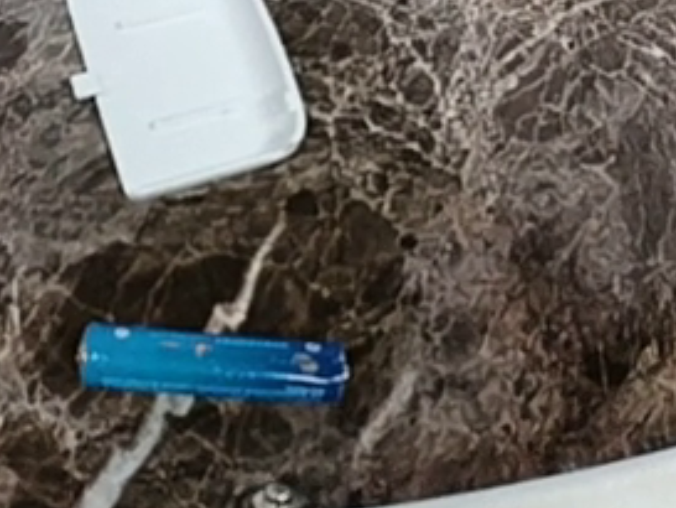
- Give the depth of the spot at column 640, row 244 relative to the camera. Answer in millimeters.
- It's roughly 169 mm from the lens.
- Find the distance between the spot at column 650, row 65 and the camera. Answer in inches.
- It's roughly 7.3 in from the lens.
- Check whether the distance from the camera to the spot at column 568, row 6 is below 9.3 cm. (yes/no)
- No
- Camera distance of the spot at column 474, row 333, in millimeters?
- 155 mm or so.
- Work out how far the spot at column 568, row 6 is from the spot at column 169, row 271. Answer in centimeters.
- My estimate is 10.9 cm.
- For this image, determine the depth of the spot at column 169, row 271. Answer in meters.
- About 0.146 m from the camera.
